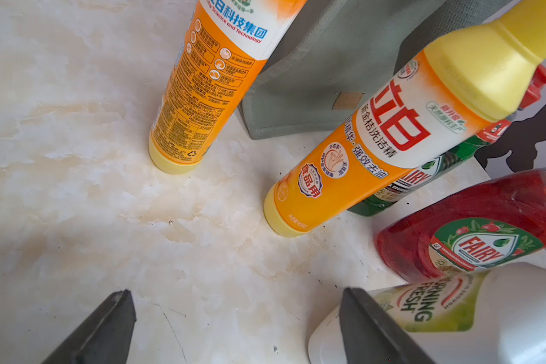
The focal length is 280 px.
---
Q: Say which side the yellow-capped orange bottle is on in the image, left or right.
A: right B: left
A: A
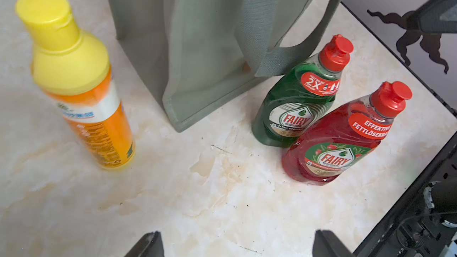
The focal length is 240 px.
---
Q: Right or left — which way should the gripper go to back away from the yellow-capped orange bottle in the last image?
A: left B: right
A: B
